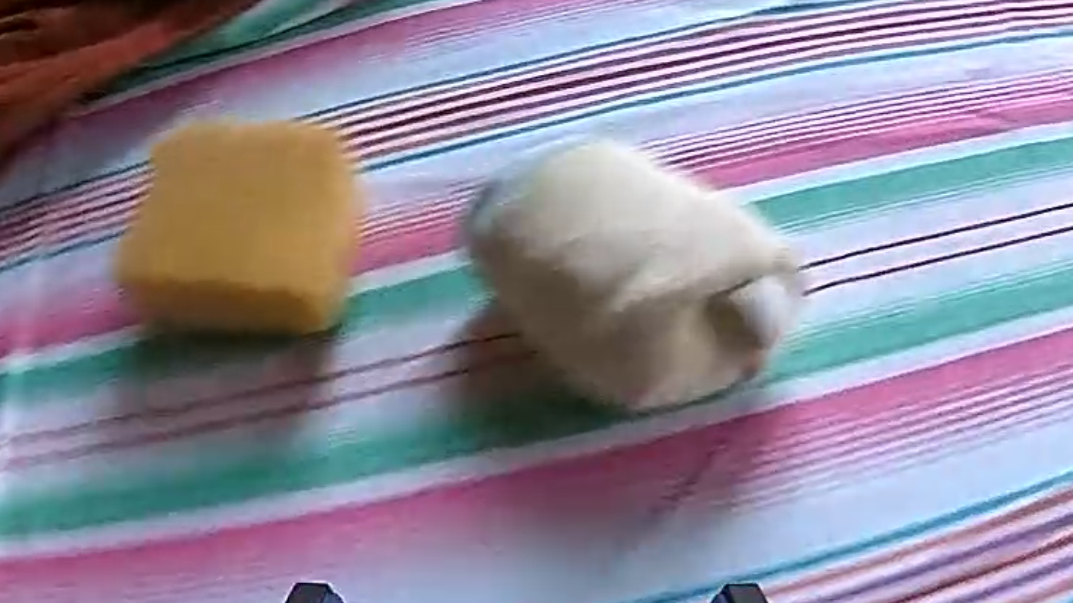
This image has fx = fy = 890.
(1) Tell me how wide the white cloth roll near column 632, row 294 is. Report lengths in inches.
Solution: 2.2 inches
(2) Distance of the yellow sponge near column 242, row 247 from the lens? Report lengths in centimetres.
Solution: 21.7 centimetres
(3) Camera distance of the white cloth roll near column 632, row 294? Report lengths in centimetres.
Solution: 18.5 centimetres
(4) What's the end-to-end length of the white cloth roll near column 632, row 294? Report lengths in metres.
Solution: 0.078 metres
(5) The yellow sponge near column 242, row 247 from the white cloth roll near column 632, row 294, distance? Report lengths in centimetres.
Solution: 10.0 centimetres
